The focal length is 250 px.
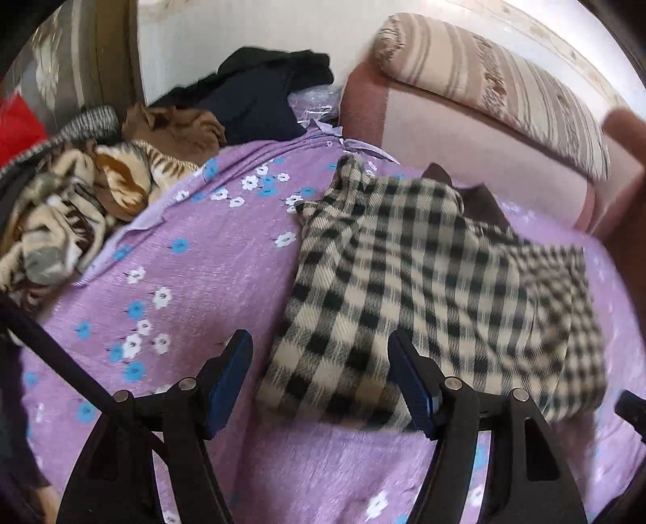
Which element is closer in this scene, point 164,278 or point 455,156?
point 164,278

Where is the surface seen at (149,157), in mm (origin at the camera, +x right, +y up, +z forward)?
(-274, 179, 298)

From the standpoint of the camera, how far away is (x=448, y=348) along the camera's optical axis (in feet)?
0.519

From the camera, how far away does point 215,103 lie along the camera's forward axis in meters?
0.371

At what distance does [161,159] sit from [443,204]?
39.3 centimetres

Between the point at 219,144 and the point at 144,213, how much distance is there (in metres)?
0.211

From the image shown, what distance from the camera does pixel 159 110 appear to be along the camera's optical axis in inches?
13.04

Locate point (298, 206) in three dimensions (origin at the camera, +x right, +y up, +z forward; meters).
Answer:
(-0.027, 0.075, 0.291)

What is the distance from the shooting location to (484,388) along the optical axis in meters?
0.138

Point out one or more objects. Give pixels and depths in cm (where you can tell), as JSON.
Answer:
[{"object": "cream-and-black checked garment", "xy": [424, 290], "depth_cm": 19.7}, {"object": "tiger-striped fabric", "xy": [73, 214]}, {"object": "purple flowered bedsheet", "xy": [209, 282], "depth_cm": 22.9}, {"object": "striped cushion", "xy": [492, 81]}]

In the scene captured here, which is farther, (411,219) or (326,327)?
(411,219)

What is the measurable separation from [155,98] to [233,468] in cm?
119.4

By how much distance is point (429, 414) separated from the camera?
2.57 inches

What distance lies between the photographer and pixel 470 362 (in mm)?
150

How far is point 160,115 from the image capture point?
32.9 centimetres

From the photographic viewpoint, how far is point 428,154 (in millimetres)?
456

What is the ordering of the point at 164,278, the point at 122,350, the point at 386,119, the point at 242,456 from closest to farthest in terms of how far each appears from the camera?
1. the point at 242,456
2. the point at 122,350
3. the point at 164,278
4. the point at 386,119

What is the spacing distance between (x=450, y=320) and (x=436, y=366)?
11.4cm
